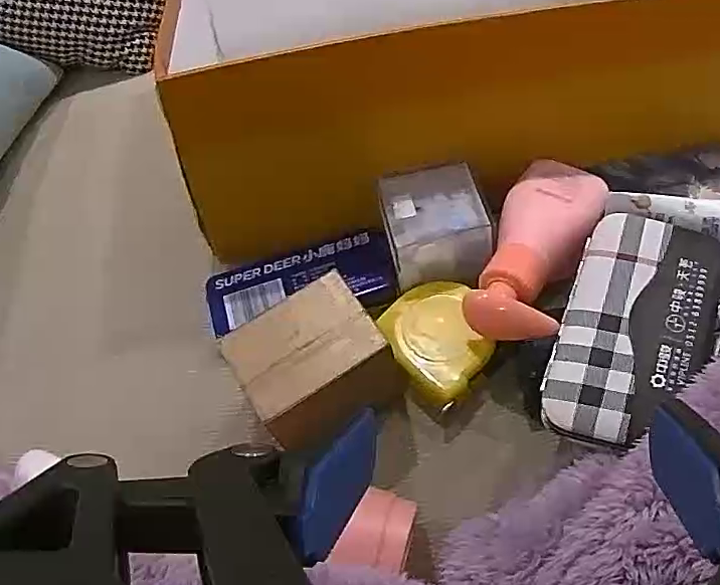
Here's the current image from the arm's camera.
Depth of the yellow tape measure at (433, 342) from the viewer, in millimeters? The depth is 296 mm.
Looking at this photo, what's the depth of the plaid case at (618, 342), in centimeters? It's about 25.7 cm away.
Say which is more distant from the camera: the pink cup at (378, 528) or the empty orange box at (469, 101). The empty orange box is farther.
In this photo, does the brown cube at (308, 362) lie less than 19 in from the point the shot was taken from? Yes
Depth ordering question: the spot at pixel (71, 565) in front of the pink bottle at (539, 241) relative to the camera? Yes
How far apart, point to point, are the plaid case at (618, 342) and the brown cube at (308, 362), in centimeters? Best guess: 11.0 cm.
